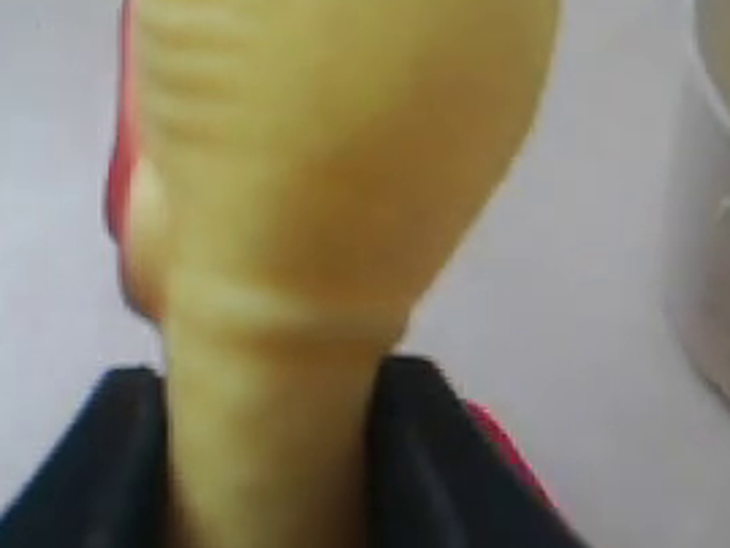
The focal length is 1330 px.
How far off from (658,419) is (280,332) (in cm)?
35.7

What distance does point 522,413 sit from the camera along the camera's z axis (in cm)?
44.6

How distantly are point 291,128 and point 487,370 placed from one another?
364 millimetres

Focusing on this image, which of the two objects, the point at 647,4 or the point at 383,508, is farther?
the point at 647,4

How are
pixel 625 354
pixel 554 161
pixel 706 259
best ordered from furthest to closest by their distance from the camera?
1. pixel 554 161
2. pixel 625 354
3. pixel 706 259

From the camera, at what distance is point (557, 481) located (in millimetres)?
435

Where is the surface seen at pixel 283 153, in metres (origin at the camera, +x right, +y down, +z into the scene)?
(-0.006, -0.009, 0.096)

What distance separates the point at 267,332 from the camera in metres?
0.10

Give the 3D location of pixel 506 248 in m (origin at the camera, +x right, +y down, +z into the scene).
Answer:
(0.049, -0.009, 0.475)

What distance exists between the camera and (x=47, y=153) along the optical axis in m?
0.51

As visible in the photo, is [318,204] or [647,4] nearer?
[318,204]

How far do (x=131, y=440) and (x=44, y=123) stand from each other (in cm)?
43.5

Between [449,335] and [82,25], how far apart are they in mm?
204

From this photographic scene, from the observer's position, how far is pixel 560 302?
0.46m

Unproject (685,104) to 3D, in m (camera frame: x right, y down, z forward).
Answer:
(0.081, -0.043, 0.344)

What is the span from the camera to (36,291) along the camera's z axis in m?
0.48

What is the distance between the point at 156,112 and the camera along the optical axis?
101 mm

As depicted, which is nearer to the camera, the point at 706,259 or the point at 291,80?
the point at 291,80

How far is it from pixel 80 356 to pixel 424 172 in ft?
1.26

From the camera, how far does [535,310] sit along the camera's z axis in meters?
0.46

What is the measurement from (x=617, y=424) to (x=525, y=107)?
0.35 m

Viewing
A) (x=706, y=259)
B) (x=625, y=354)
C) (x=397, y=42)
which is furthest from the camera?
(x=625, y=354)

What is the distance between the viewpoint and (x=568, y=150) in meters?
0.49
